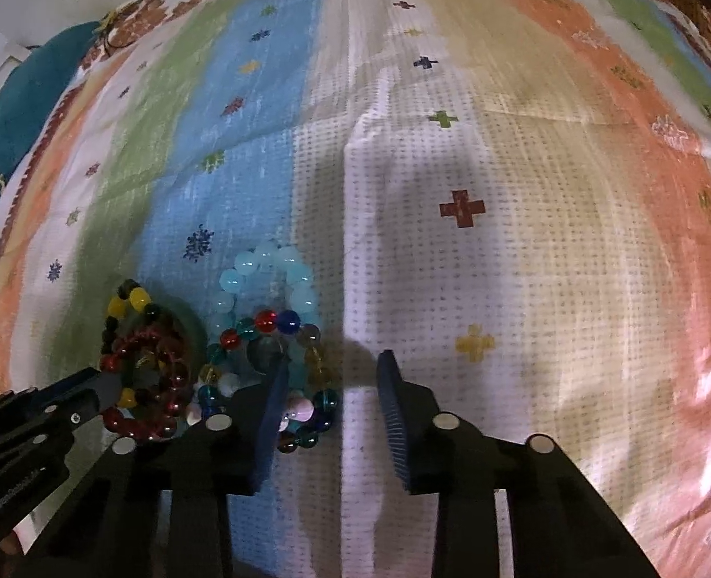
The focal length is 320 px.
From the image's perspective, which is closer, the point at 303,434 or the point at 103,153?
the point at 303,434

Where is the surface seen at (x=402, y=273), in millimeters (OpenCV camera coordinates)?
(19, -6, 133)

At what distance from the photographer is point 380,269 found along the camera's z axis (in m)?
0.135

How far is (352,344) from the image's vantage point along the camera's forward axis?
0.422 feet

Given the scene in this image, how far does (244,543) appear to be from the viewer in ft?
0.364

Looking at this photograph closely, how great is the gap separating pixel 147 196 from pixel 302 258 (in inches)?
5.70

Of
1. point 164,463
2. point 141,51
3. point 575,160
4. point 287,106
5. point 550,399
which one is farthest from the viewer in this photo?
point 141,51

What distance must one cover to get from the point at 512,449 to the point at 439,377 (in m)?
0.049

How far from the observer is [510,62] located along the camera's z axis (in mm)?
160

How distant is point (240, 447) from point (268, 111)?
19.8 centimetres

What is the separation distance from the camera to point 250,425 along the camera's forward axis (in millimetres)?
77

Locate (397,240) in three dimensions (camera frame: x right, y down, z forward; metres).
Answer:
(0.018, -0.021, 0.137)

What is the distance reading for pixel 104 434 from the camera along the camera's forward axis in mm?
139

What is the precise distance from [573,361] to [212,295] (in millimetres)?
171

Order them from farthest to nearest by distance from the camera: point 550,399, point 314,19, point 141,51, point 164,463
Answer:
point 141,51 > point 314,19 > point 550,399 > point 164,463

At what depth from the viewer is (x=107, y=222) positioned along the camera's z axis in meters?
0.196

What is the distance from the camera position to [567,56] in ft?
0.514

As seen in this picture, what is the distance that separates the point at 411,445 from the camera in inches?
2.81

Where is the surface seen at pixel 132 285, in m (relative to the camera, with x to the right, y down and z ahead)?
(-0.131, -0.002, 0.157)

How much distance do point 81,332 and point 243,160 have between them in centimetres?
17.0

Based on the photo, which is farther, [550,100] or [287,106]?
[287,106]

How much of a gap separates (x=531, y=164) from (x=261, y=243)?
14.1 centimetres

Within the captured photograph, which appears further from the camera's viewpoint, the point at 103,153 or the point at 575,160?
the point at 103,153
